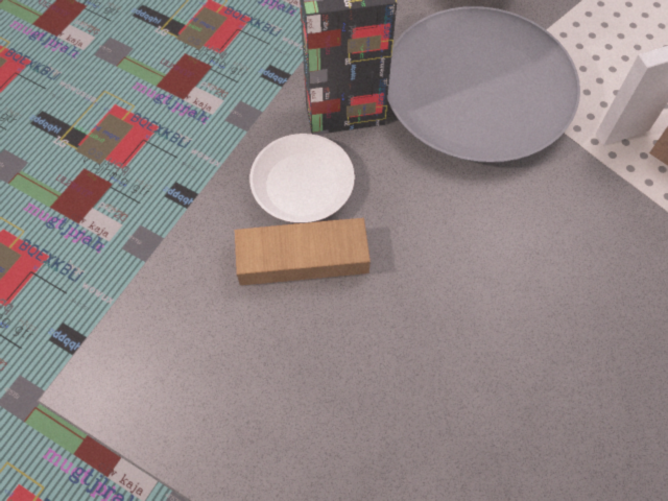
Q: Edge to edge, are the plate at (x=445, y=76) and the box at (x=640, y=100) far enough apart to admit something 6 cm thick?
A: no
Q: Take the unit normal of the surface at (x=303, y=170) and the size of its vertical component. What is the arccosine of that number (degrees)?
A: 0 degrees
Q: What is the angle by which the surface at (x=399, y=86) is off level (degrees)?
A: 27 degrees
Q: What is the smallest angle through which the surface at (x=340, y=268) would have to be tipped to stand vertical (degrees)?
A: 2 degrees
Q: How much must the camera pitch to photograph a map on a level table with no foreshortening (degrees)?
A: 26 degrees
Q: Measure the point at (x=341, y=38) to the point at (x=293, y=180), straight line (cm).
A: 18 cm
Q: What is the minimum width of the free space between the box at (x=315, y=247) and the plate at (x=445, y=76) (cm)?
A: 12 cm
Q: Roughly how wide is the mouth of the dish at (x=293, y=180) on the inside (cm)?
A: 11 cm
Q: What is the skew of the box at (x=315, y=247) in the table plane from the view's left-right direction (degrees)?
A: 6 degrees
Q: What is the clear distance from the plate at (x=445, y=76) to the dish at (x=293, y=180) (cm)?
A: 8 cm
